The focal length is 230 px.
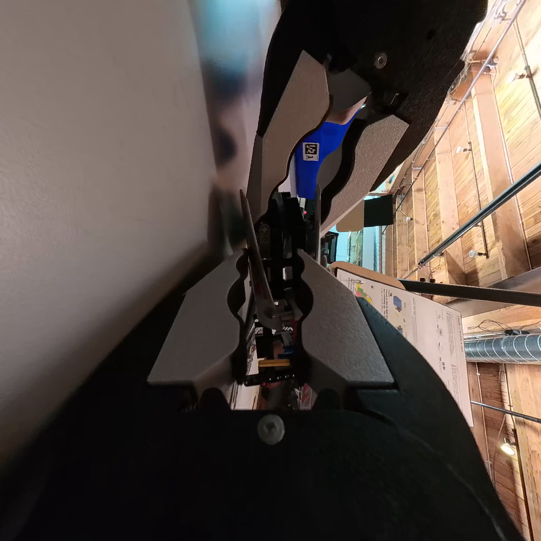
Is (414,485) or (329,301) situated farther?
(329,301)

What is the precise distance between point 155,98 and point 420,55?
12.5 centimetres

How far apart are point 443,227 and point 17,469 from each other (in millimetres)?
5832

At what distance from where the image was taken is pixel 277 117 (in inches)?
4.82

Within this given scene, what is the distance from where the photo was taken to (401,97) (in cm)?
12.5

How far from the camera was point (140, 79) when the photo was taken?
0.074m

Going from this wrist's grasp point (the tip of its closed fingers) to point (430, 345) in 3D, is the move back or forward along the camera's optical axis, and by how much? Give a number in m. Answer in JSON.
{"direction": "forward", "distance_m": 0.406}

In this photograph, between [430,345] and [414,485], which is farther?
[430,345]

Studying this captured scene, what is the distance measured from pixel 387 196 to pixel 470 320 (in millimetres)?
2334

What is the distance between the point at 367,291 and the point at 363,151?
449 millimetres

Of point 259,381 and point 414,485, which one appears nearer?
point 414,485

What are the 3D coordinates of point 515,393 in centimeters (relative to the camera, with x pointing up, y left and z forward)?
(-138.1, -276.1, 255.5)

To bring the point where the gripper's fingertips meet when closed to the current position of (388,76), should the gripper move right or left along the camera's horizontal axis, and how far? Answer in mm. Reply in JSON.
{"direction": "right", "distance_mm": 59}

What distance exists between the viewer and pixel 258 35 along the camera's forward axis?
18.0 centimetres

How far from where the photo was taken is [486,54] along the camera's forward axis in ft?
13.251

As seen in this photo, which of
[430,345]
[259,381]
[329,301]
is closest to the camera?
[329,301]

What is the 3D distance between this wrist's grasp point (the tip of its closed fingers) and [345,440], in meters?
0.117

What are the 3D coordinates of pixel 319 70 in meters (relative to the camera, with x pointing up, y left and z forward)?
(0.100, -0.024, 0.113)

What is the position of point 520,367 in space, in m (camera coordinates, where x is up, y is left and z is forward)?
(-1.092, -2.823, 2.560)

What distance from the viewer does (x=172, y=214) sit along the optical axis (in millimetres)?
97

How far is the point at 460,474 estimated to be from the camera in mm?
46

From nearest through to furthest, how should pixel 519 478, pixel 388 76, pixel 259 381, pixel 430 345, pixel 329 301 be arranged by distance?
pixel 329 301 → pixel 388 76 → pixel 259 381 → pixel 430 345 → pixel 519 478

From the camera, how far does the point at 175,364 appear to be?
6.7 cm

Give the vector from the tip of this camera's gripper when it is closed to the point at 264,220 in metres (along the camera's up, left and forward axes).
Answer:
(0.020, 0.004, 0.003)

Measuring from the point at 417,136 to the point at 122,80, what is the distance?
149 mm

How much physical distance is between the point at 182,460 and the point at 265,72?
15.2 cm

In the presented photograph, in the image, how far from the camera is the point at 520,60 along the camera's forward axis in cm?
340.3
